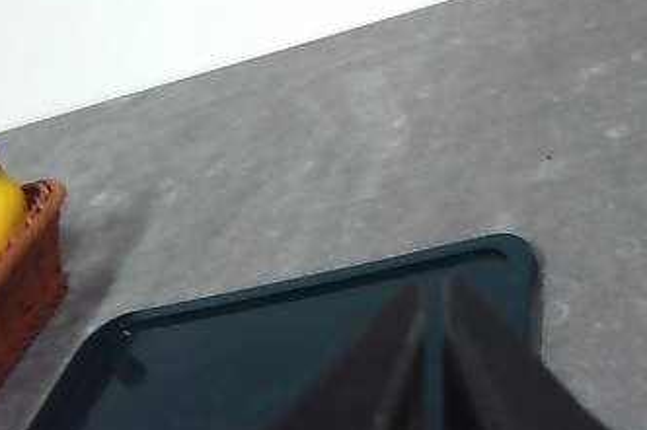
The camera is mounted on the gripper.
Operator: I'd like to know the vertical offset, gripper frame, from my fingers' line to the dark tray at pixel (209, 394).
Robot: down: 22.0 centimetres
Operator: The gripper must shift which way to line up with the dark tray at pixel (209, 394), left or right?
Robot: left
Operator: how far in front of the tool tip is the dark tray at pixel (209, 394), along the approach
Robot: ~24.6 centimetres
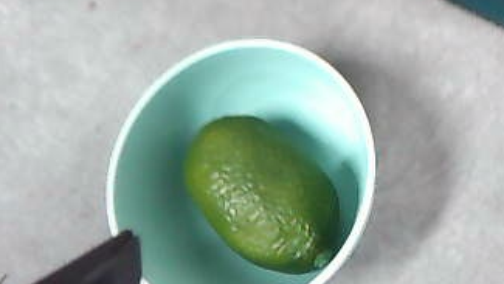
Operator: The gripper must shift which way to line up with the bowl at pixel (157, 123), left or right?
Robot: left
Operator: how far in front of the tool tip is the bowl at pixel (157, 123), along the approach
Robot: ~19.3 centimetres
